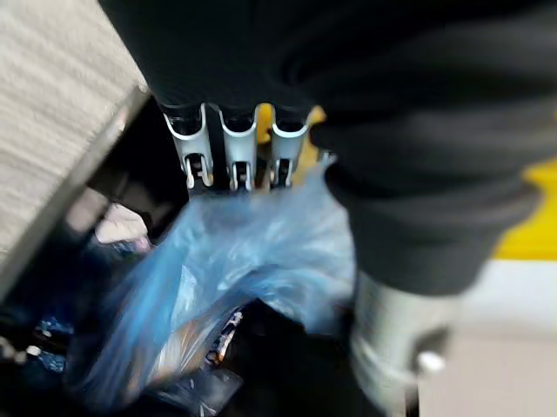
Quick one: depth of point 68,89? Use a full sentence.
In this image, the depth of point 68,89 is roughly 19.0 in.
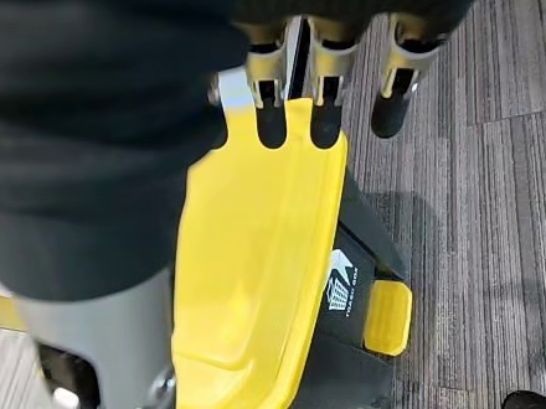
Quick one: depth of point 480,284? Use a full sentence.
In this image, the depth of point 480,284 is roughly 24.2 in.
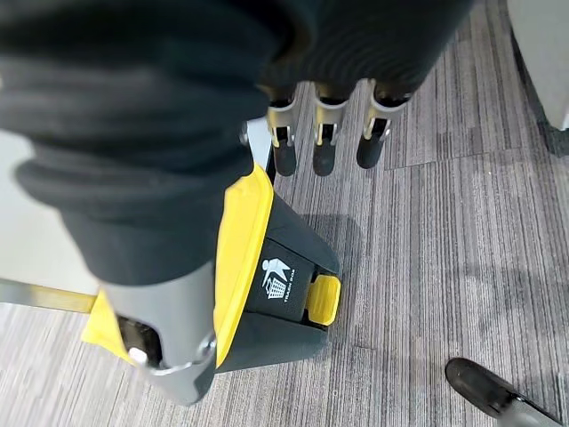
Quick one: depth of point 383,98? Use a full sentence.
In this image, the depth of point 383,98 is roughly 4.2 in.
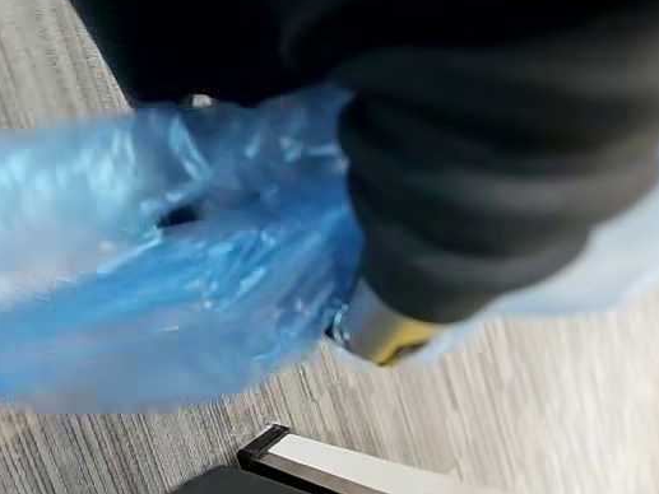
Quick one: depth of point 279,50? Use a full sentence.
In this image, the depth of point 279,50 is roughly 2.6 in.
